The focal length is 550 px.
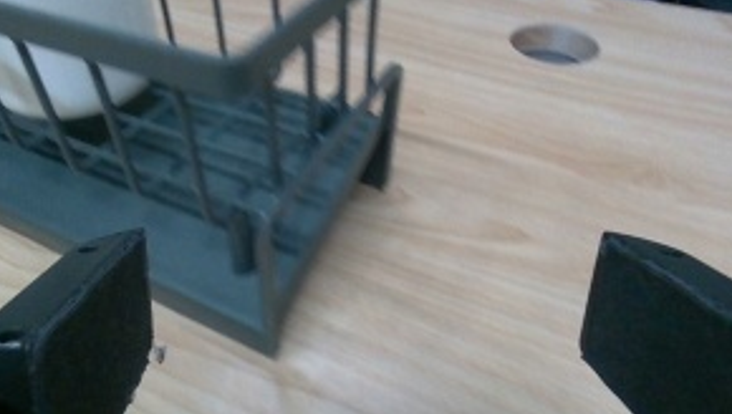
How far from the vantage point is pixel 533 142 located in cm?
26.5

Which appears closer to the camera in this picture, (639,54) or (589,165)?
(589,165)

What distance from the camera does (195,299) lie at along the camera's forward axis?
17.3cm

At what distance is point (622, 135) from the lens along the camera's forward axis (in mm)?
271

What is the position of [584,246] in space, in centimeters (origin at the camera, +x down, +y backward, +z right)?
(1.5, -21.7, 8.2)

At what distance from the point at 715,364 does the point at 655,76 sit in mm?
276

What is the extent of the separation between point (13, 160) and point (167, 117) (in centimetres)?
6.7

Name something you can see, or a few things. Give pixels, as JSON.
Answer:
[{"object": "dark wire basket", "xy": [195, 200]}]

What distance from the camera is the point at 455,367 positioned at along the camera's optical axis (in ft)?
0.573

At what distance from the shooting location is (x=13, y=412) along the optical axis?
0.193ft

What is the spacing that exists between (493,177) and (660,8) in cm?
21.6

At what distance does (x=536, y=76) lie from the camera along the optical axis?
30.8 cm

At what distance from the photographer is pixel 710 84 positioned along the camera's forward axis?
0.307m

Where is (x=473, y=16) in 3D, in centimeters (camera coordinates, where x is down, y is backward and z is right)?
(-11.9, -36.0, 6.6)

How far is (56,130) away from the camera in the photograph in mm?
180

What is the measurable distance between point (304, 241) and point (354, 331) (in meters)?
0.035

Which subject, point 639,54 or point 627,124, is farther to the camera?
point 639,54

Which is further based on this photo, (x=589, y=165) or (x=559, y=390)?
(x=589, y=165)
